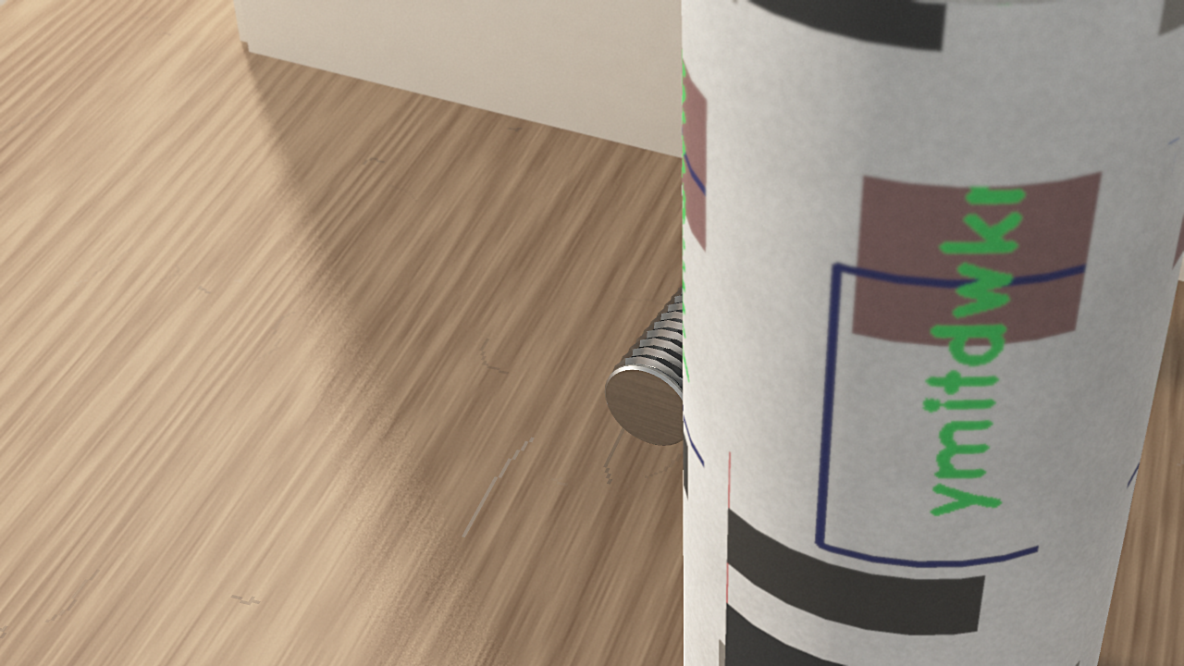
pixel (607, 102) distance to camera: 37.1 centimetres
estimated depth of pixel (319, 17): 39.5 centimetres
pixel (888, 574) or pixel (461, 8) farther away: Pixel (461, 8)
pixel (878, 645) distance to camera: 19.6 centimetres
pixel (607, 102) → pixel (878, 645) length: 19.5 centimetres
